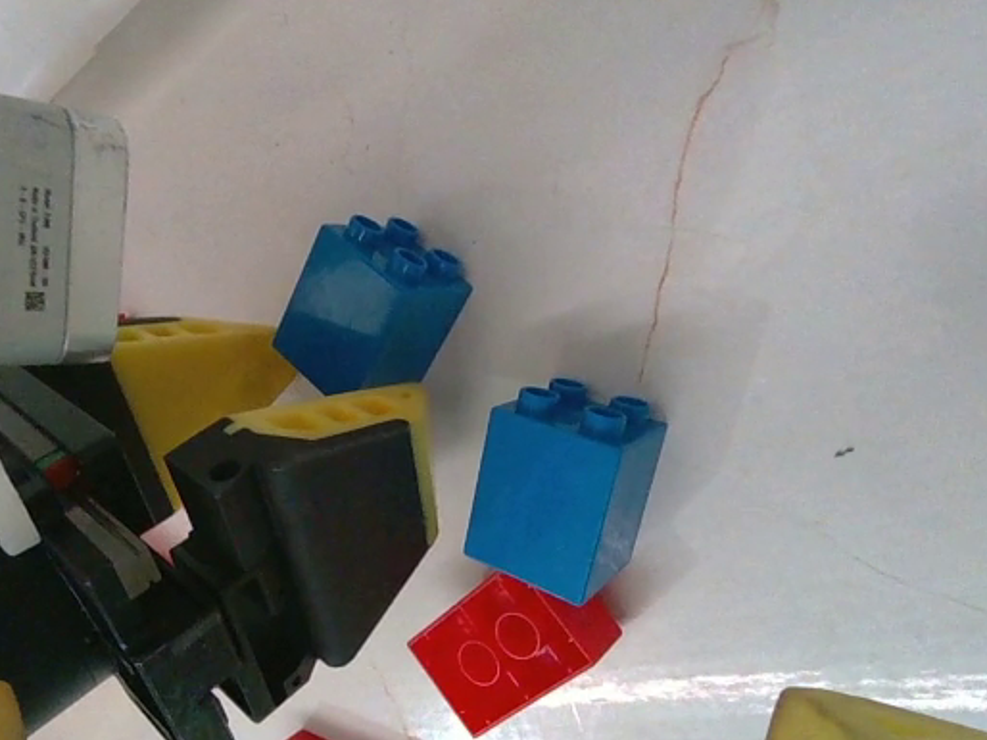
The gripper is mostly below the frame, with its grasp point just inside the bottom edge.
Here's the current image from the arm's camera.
Query: From the wrist cam's point of view, where is the blue lego near [377, 302] relative to the gripper's aim, horizontally and vertically? (Unit: mm) Reply in plain English.
Result: Move 4 mm left and 21 mm up.
Query: Would a 89 mm advance of the TCP along its approach vector fall short of the blue lego near [377, 302]? (yes/no)
Result: Yes
